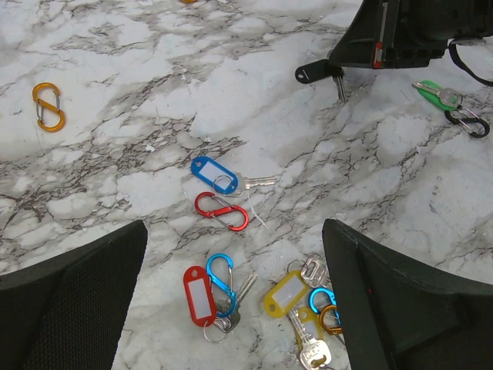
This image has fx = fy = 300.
Which side of the red tag at pixel (201, 304), right or left as the camera sees it, would you poke so that it slides farther from the yellow tag at pixel (281, 298)?
=> Right.
Quick one: tapping the blue tag at pixel (206, 169) to move it nearer the yellow tag at pixel (281, 298). right or left side, as seen in the image?
=> Left.
